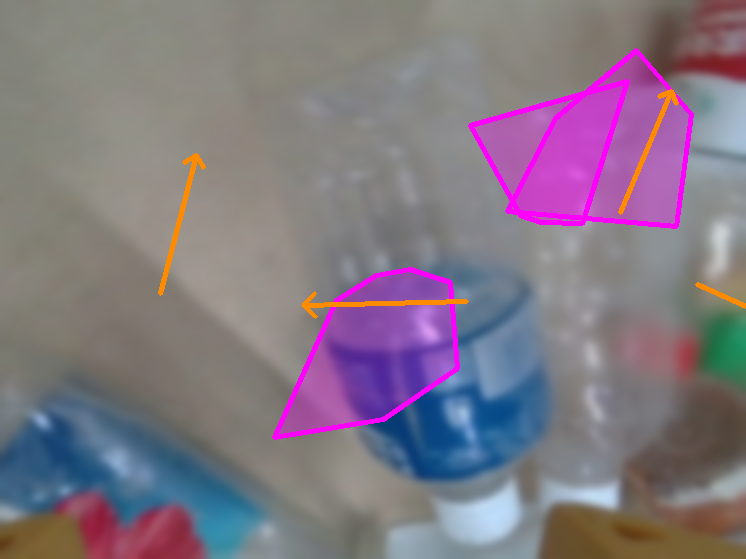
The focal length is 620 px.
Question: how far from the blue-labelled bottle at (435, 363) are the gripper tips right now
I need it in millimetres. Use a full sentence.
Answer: From the end effector fingertips to the blue-labelled bottle at (435, 363) it is 82 millimeters.

